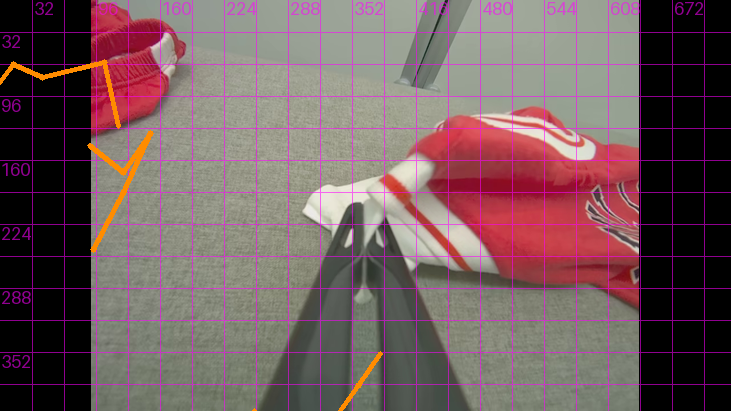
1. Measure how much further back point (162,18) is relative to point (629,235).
301 mm
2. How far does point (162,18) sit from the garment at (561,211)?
636 mm
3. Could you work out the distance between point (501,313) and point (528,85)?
625 mm
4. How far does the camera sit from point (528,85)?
597 mm
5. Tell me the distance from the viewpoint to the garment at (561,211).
145 mm
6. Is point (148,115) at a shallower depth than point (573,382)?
no
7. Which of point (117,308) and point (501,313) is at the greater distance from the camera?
point (501,313)
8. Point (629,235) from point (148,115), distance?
286 mm
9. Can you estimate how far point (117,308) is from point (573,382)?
198 mm
